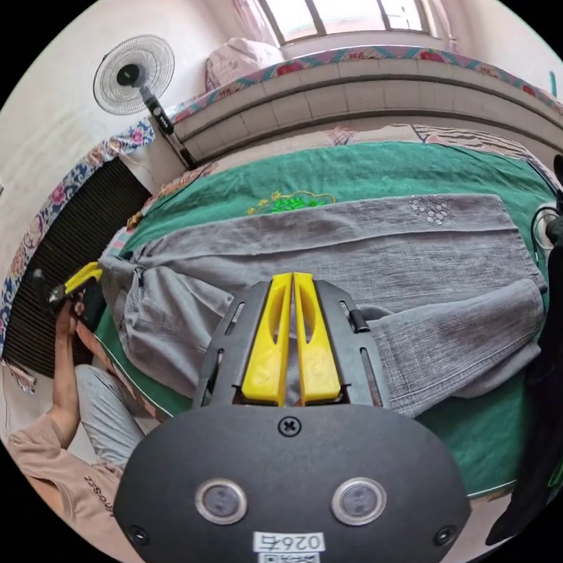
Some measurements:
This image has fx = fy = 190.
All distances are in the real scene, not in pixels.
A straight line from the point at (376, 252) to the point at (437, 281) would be 10.0 cm long.
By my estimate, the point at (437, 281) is 21.1 cm from the camera.
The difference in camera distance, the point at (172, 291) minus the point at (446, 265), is 13.4 cm.
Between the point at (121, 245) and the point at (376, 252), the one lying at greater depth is the point at (121, 245).
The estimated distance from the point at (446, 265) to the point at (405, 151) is 35.4 cm.
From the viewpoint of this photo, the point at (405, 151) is 36.5 cm away.
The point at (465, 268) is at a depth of 20.0 cm.
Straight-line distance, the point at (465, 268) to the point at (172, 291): 50.4 cm.
